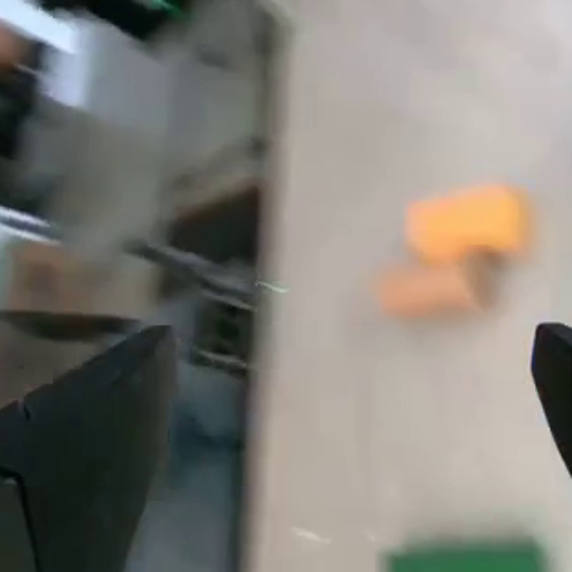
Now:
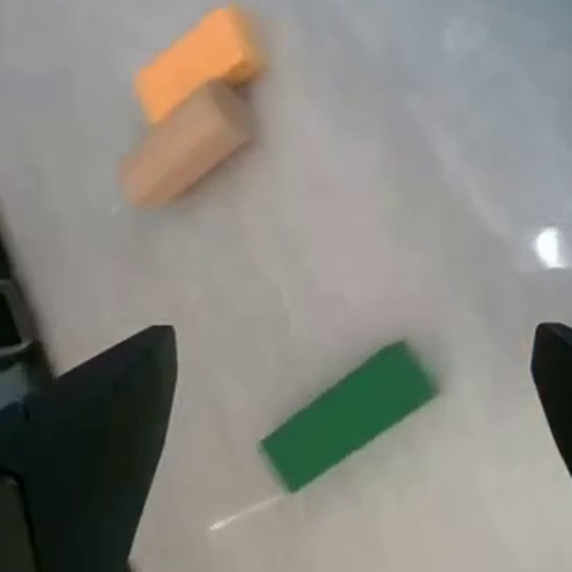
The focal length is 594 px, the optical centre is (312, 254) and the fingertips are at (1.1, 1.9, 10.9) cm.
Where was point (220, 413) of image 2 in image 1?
[368, 516]
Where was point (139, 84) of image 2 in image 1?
[412, 219]
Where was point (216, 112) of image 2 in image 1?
[460, 275]
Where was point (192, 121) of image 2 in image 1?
[443, 273]
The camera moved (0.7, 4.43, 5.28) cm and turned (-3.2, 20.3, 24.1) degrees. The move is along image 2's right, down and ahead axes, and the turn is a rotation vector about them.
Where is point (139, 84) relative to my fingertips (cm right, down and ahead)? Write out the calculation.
Same point in image 1: (412, 219)
Lens distortion: small
Without the rotation = (412, 219) rotated by (3.2, -20.3, -24.1) degrees = (175, 192)
Shift in y = 192 − 84 = 108 px
Pixels from centre = 192 − 254 = -62 px
Depth = (focal length × move down − pixels from centre × move ahead) ÷ shift = (594 × 4.43 − (-62) × 5.28) ÷ 108 = (2631.42 − (-327.36)) ÷ 108 = 2958.78 ÷ 108 = 27.4 cm
Right of the camera = (x − centre x) × depth ÷ focal length = (139 − 312) × 27.4 ÷ 594 = -8.0 cm
Down from the camera = (y − centre y) × depth ÷ focal length = (84 − 254) × 27.4 ÷ 594 = -7.8 cm
Offset = (right, down, depth) − fingertips = (-8.0, -7.8, 27.4) − (1.1, 1.9, 10.9) = (-9.1, -9.7, 16.5) cm
Is that point where the fingertips would close? no
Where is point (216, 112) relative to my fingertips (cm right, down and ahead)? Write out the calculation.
Same point in image 1: (460, 275)
Lens distortion: small
Without the rotation = (460, 275) rotated by (3.2, -20.3, -24.1) degrees = (241, 225)
Shift in y = 225 − 112 = 113 px
Pixels from centre = 225 − 254 = -29 px
Depth = (focal length × move down − pixels from centre × move ahead) ÷ shift = (594 × 4.43 − (-29) × 5.28) ÷ 113 = (2631.42 − (-153.12)) ÷ 113 = 2784.54 ÷ 113 = 24.6 cm
Right of the camera = (x − centre x) × depth ÷ focal length = (216 − 312) × 24.6 ÷ 594 = -4.0 cm
Down from the camera = (y − centre y) × depth ÷ focal length = (112 − 254) × 24.6 ÷ 594 = -5.9 cm
Offset = (right, down, depth) − fingertips = (-4.0, -5.9, 24.6) − (1.1, 1.9, 10.9) = (-5.1, -7.8, 13.7) cm
Is that point where the fingertips would close? no
